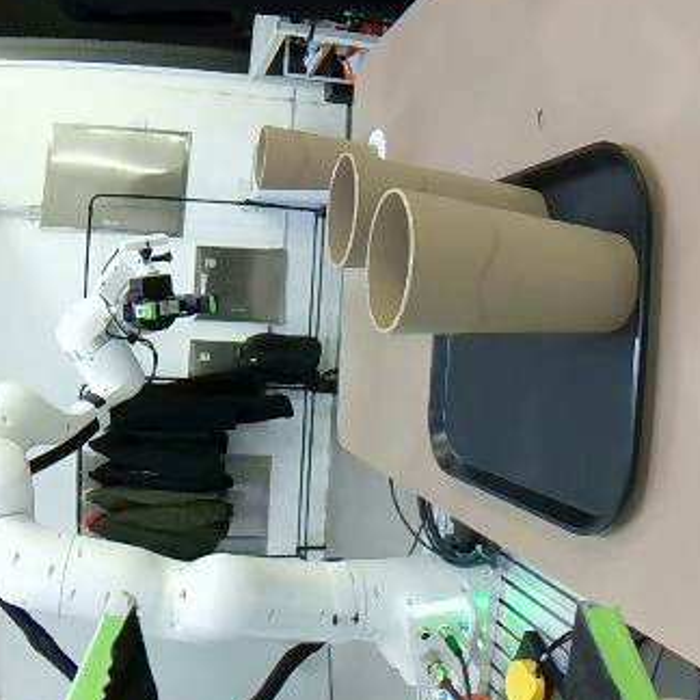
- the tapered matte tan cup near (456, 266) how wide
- 7.2 centimetres
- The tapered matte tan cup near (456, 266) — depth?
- 42.1 centimetres
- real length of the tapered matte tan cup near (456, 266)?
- 17.1 centimetres
